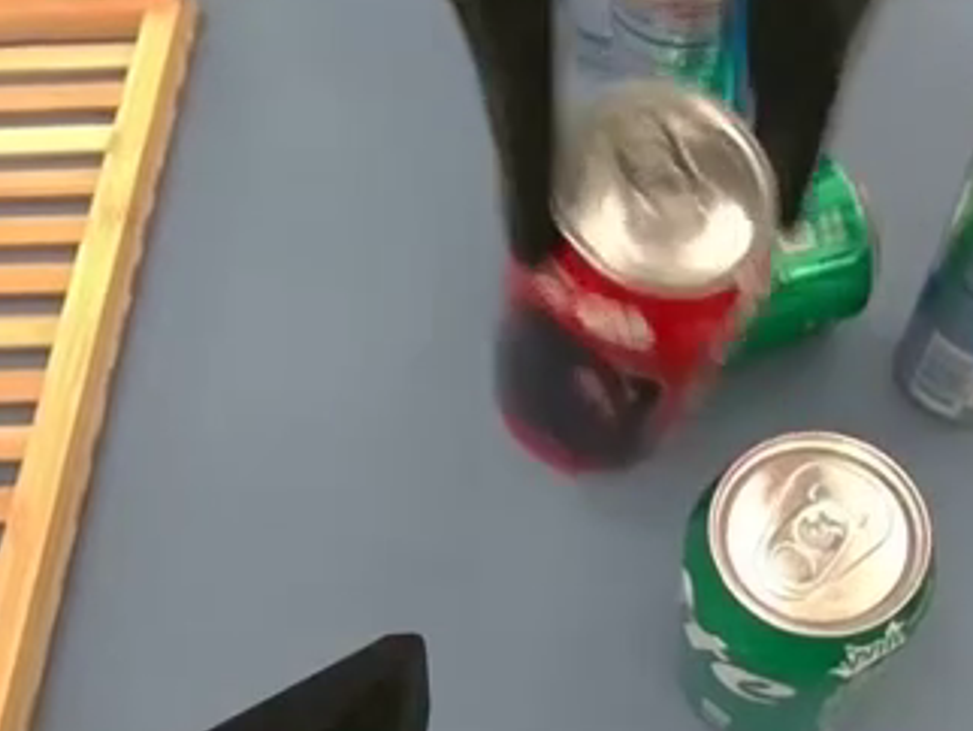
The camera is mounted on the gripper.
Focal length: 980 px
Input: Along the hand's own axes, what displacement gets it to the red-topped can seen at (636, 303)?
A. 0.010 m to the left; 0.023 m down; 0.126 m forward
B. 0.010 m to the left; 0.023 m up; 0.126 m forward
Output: B
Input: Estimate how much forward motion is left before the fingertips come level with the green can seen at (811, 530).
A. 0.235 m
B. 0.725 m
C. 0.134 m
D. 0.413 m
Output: C
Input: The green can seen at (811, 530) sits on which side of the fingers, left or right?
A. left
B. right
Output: B
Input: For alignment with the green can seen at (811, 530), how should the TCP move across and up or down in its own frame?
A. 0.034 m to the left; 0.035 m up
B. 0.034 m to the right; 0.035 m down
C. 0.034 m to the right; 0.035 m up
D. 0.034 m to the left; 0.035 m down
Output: B
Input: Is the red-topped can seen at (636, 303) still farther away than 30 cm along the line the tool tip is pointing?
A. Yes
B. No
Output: B
